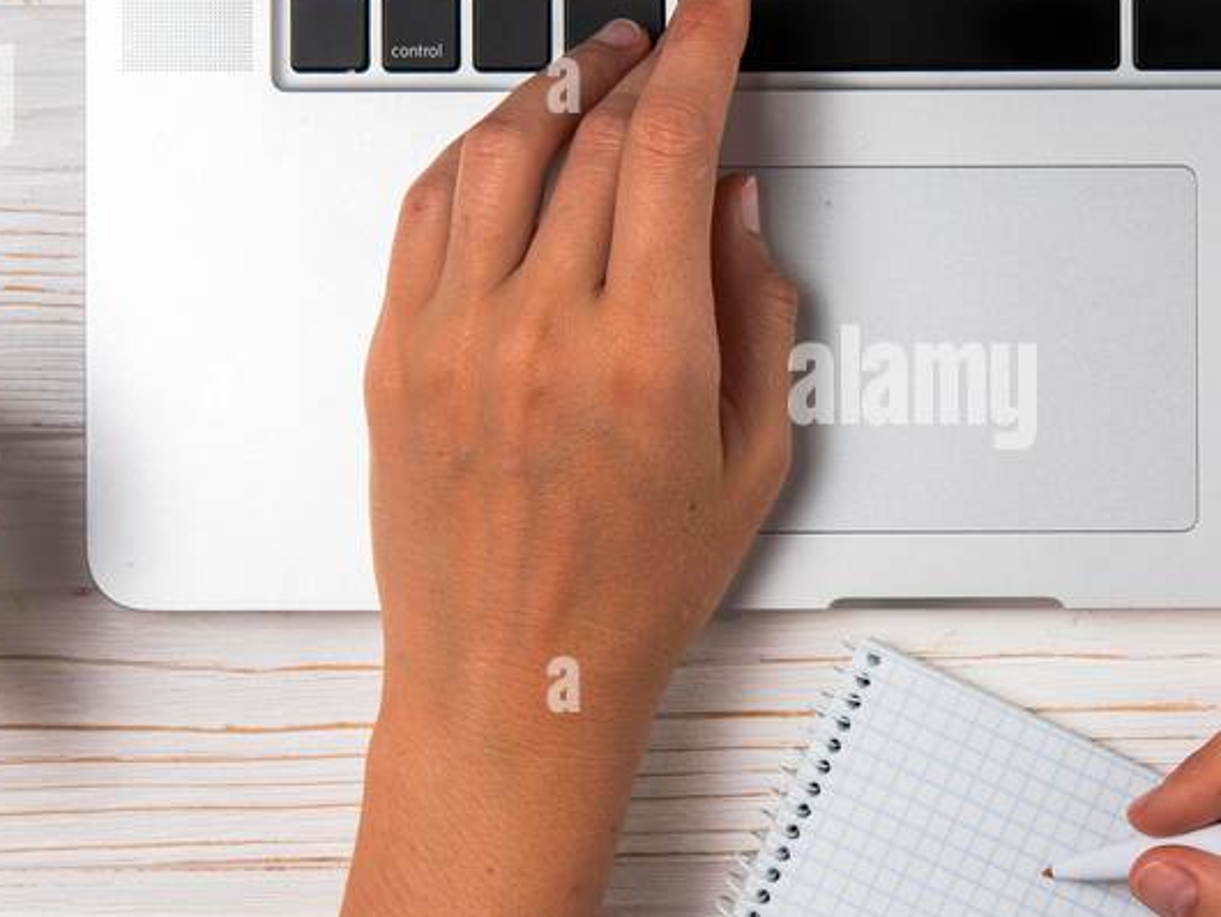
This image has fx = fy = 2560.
Give me the range from the camera to the spacebar key at column 931, row 28. I need it in inches.
Answer:
21.1 in
